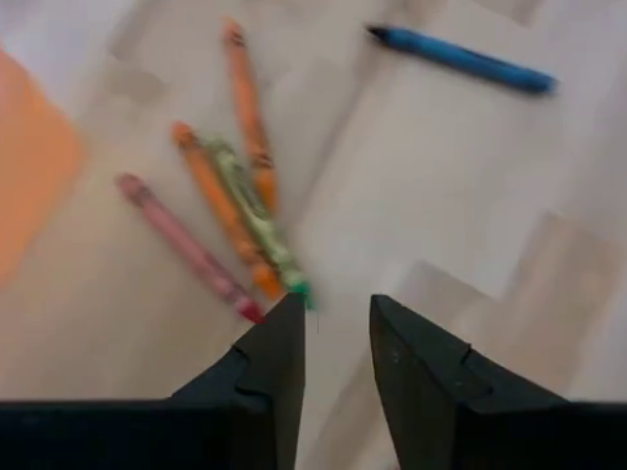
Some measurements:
Moving leftward in the image from the blue crayon at column 396, row 38, is the gripper heading away from or toward the red crayon at column 210, row 272?

Toward.

If air were blown at the red crayon at column 210, row 272 from the outside inward toward the photo's middle, which way would the red crayon at column 210, row 272 be pushed, left or right?

Right.

Moving the blue crayon at column 396, row 38 only sideways to close the gap with the orange crayon at column 220, row 200, does it go right or left?

Left.

If y counts upward from the bottom of the image, does min(y of the blue crayon at column 396, row 38, y of the orange crayon at column 220, row 200) equal the y of the blue crayon at column 396, row 38?

No.

In a coordinate system for this image where y increases upward, would the red crayon at column 210, row 272 get a higher y value than the orange crayon at column 220, row 200?

No.

